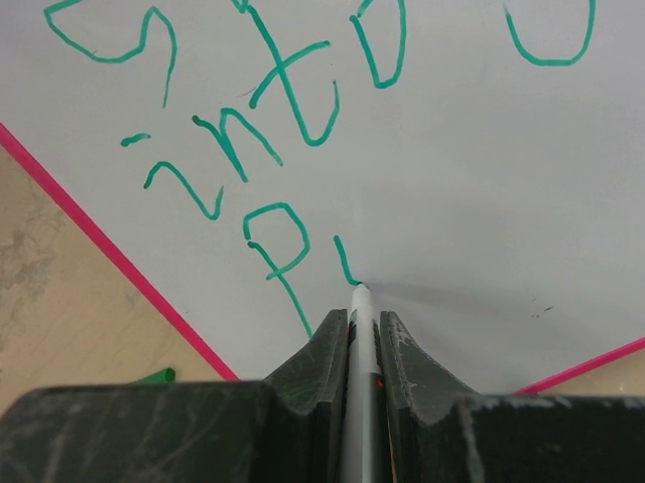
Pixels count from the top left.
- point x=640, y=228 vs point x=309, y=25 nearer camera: point x=309, y=25
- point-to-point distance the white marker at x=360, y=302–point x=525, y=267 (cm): 7.8
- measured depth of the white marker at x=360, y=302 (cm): 15.8
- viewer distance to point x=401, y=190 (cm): 16.8
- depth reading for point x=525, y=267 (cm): 18.0
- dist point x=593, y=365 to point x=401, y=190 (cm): 14.0
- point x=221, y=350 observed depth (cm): 20.8
